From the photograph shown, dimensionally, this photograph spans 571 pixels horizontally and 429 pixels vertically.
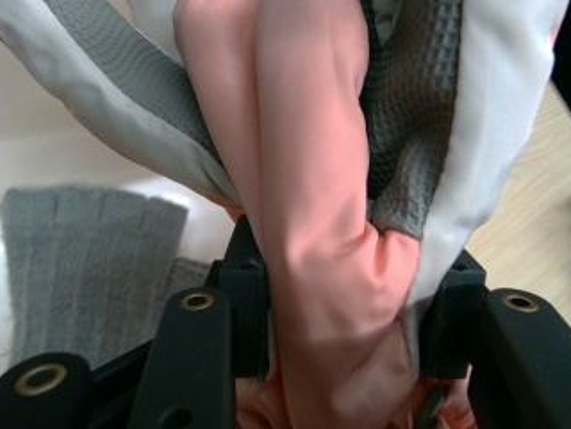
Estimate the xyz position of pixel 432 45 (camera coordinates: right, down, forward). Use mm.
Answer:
(25, -28, 64)

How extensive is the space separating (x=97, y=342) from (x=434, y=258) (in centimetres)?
19.7

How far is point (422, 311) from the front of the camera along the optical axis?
7.6 cm

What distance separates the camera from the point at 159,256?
241 millimetres

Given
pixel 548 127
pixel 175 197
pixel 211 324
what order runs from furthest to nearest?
pixel 548 127, pixel 175 197, pixel 211 324

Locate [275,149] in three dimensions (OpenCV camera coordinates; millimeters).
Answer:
(-2, -12, 71)

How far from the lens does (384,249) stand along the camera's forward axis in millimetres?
72

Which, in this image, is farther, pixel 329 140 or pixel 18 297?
pixel 18 297

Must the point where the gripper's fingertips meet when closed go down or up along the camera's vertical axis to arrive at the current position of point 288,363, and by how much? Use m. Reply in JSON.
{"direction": "down", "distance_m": 0.024}

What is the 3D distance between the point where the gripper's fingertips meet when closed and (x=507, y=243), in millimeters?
372

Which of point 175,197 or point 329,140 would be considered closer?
point 329,140

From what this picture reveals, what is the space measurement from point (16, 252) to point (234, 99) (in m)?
0.198

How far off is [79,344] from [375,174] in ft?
0.633

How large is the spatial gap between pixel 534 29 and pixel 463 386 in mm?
68

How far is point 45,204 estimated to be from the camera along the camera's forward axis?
8.77 inches

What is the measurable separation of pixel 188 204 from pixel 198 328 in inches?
8.24

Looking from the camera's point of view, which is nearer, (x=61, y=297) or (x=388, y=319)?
(x=388, y=319)

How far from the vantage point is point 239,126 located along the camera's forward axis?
75mm

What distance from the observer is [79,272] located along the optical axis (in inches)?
8.61

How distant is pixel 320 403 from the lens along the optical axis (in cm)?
7.9

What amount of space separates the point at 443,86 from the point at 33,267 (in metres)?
0.226

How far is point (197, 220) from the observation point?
26.5 centimetres

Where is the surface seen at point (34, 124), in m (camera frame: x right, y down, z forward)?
(-0.153, -0.055, 0.239)

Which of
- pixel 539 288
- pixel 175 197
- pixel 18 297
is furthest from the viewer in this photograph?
pixel 539 288

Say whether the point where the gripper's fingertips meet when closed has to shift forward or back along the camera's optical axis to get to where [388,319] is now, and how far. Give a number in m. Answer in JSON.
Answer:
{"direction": "back", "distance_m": 0.039}

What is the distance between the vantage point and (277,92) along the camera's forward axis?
2.71 inches

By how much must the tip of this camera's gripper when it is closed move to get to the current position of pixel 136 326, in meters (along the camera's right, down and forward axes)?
(-0.099, 0.057, 0.109)
